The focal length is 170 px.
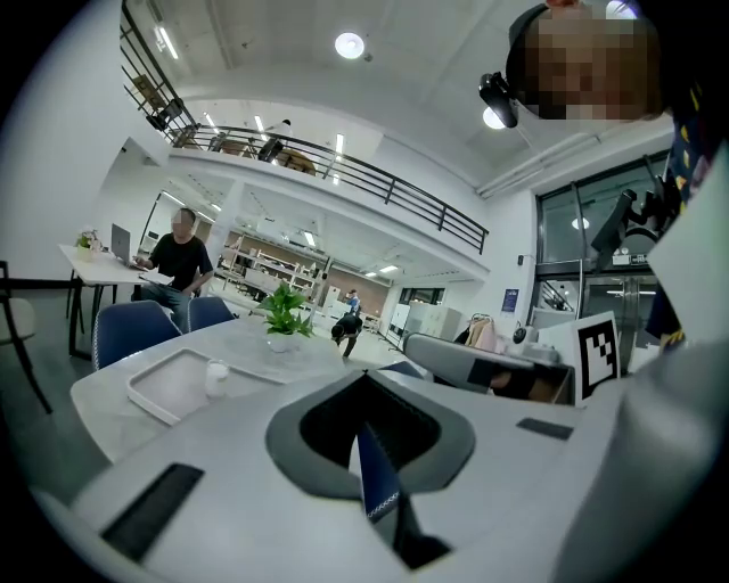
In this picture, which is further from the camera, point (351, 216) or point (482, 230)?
point (482, 230)

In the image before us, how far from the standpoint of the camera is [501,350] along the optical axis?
2.538m

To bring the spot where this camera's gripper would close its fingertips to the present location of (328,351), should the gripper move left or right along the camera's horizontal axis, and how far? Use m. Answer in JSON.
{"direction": "left", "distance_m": 0.231}

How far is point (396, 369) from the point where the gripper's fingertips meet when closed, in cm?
96.8

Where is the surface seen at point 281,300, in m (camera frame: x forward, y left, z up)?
(0.664, 0.344, -0.054)

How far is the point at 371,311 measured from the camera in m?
6.444

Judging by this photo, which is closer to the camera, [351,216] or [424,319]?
[351,216]

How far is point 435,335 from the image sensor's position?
3967 millimetres

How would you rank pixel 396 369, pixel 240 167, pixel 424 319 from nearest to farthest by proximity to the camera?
pixel 396 369, pixel 240 167, pixel 424 319

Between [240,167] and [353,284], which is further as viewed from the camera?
[353,284]

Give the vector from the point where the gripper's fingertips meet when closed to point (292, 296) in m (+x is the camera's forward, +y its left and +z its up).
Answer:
(0.578, 0.316, 0.013)

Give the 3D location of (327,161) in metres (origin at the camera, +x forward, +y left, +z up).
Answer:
(3.072, 0.796, 2.630)

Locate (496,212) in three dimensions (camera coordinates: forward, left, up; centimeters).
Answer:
(359.9, -335.2, 192.6)

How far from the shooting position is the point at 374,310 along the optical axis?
646.2cm

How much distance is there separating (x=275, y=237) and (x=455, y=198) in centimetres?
411.5

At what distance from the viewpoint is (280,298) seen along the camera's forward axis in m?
0.662

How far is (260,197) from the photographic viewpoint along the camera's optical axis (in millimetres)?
3543

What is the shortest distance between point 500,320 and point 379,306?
424.2cm

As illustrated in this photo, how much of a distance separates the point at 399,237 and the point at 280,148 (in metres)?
3.089

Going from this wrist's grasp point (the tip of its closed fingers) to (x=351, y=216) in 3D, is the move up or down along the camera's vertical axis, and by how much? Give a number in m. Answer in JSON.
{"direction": "up", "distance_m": 1.283}

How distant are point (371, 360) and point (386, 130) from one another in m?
5.537

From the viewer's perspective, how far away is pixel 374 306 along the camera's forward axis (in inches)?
254.43

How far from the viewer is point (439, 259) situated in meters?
3.360

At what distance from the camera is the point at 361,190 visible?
3155mm

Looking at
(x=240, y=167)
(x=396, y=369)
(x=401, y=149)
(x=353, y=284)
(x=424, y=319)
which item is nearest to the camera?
(x=396, y=369)

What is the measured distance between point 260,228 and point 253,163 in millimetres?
1280

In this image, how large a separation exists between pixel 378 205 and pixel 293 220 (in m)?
2.878
